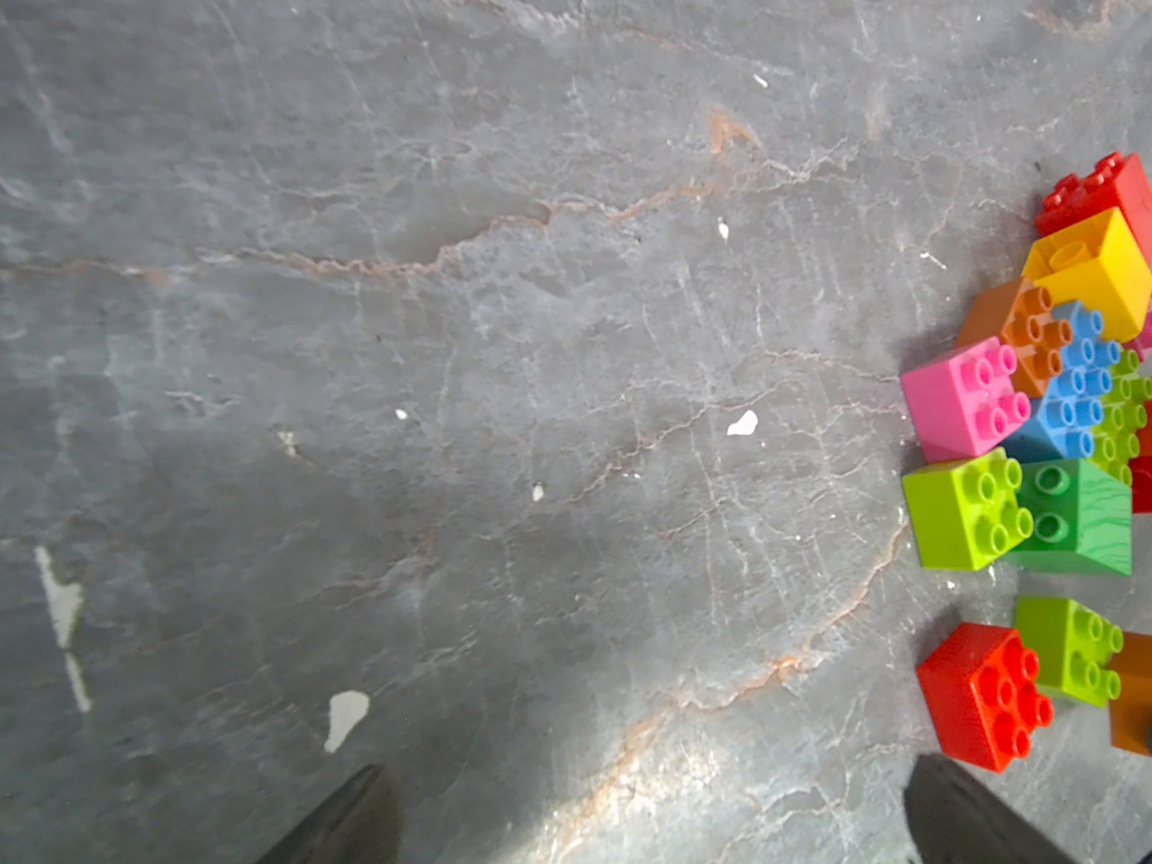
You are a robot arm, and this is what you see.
What does the pink brick near column 964, row 403 measure across?
A. 3.7 cm
B. 6.2 cm
A

Out of the yellow brick near column 1086, row 262 and the pink brick near column 964, row 403, which one is the farther away?
A. the yellow brick
B. the pink brick
A

Across, is the lego near column 976, row 676 bigger than 2 cm?
A. No
B. Yes
B

How far is the lego near column 976, row 676 to the pink brick near column 964, row 403?
A. 17.8 cm
B. 5.5 cm
C. 8.1 cm
D. 12.0 cm
C

